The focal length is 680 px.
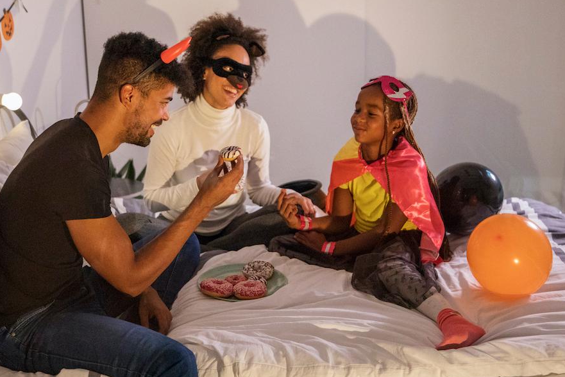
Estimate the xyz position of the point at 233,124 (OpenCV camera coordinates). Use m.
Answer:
(-0.21, -0.27, 2.90)

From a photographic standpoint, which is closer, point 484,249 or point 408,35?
point 484,249

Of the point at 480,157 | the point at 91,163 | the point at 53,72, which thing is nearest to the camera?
the point at 91,163

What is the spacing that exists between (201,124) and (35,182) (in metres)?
1.19

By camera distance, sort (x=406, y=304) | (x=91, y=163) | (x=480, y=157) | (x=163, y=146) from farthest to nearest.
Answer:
(x=480, y=157), (x=163, y=146), (x=406, y=304), (x=91, y=163)

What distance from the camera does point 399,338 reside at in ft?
6.48

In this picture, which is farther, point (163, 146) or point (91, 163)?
point (163, 146)

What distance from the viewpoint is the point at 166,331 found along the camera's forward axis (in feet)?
6.74

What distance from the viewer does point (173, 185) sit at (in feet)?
9.41

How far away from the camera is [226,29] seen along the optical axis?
284cm

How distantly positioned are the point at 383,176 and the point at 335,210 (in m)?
0.25

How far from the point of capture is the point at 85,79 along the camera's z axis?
4244 millimetres

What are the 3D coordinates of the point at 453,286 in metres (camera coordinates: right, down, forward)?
(0.58, 0.33, 2.34)

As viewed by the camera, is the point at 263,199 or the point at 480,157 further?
the point at 480,157

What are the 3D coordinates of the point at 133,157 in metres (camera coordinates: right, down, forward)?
(-0.97, -0.20, 4.37)

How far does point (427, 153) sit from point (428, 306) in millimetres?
2304

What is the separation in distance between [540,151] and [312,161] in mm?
1385

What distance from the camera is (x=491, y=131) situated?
4.23 meters

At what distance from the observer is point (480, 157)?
427cm

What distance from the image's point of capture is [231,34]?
2831 millimetres

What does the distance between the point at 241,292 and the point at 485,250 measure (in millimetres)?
791

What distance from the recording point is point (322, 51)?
4237 millimetres

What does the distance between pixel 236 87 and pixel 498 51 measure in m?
2.06
